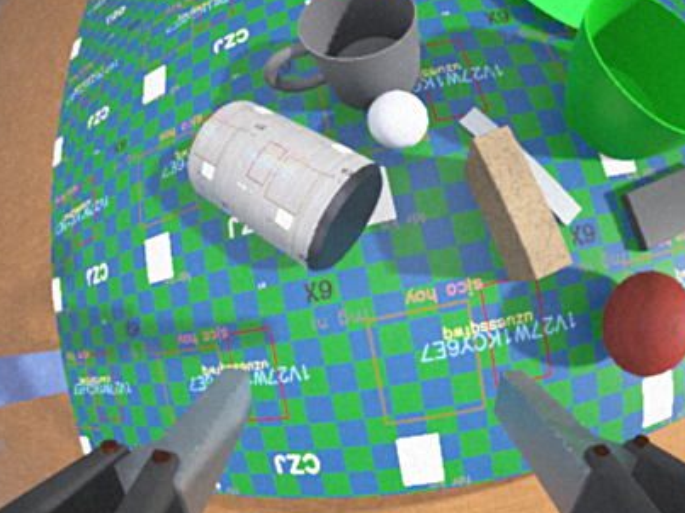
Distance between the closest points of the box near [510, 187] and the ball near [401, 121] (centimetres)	3.4 cm
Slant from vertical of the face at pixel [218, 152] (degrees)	81°
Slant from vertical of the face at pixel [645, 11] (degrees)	2°
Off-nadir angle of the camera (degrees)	15°
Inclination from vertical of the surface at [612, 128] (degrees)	7°
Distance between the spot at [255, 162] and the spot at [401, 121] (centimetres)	9.2 cm
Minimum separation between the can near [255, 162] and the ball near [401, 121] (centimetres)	2.1 cm
